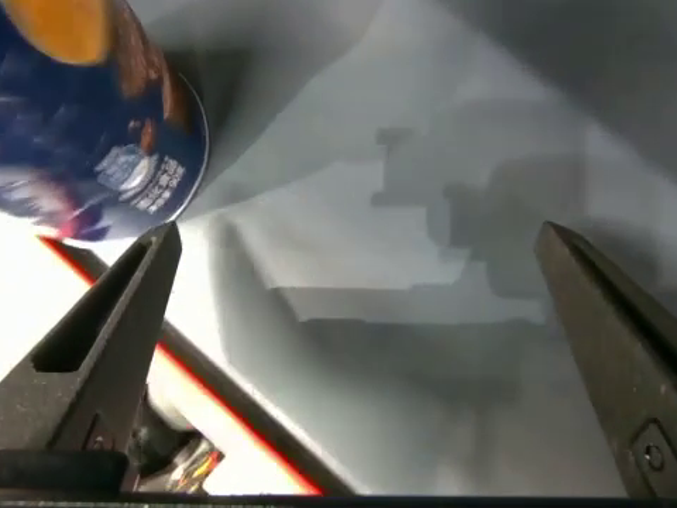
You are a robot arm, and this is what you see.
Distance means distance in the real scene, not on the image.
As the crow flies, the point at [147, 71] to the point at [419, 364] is 11.2 cm.
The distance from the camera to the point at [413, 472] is 14.2 cm.
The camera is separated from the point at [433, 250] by 15.1 cm.
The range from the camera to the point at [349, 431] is 14.4 cm.
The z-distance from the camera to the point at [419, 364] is 14.7 cm.
